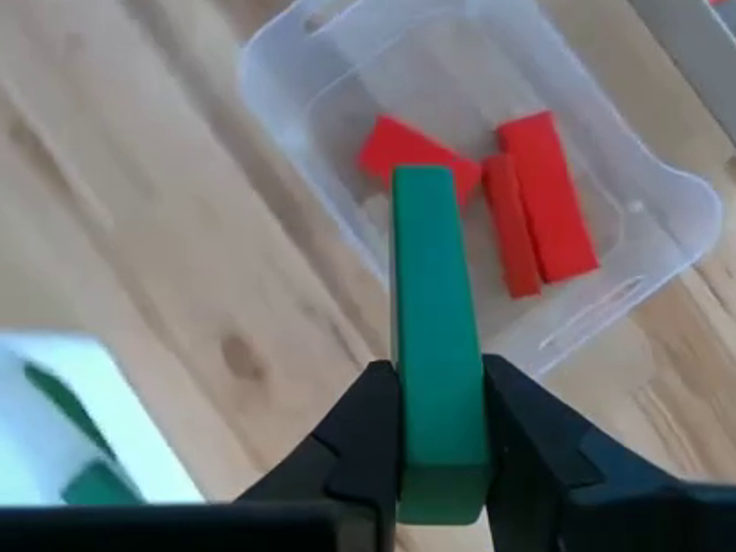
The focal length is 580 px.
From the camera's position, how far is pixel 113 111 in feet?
1.132

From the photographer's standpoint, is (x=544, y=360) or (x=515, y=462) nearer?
(x=515, y=462)

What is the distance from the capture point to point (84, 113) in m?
0.346

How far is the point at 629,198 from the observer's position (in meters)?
0.323

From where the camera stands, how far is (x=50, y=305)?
0.346 meters

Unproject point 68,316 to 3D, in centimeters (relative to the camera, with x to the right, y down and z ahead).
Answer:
(-17.8, 2.4, 34.5)

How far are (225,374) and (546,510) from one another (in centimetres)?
29.4

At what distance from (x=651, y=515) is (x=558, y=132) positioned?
0.314 meters

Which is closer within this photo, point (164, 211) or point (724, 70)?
point (724, 70)

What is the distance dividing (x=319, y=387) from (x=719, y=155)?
0.857ft

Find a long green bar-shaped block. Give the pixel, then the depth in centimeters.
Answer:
[433,319], 10.2 centimeters

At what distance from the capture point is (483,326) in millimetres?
327

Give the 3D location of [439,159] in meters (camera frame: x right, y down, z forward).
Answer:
(0.037, -0.060, 0.299)

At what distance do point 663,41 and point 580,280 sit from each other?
14.1 centimetres

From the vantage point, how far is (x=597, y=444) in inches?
2.77

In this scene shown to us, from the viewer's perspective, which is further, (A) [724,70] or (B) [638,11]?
(B) [638,11]

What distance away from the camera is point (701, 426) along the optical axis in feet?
1.043

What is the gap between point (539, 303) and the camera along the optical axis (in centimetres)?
32.5
